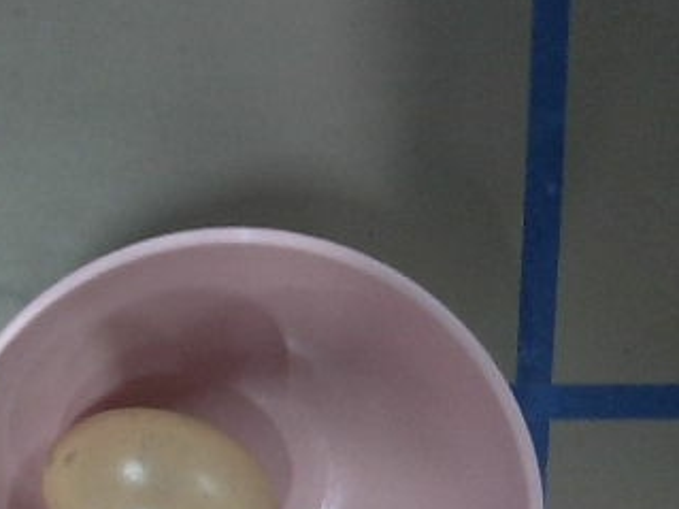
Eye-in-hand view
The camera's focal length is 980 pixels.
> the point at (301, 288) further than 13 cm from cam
Yep.
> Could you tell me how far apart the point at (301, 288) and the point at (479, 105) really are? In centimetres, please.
7.3 cm.
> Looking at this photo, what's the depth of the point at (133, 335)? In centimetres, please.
24.6 cm.
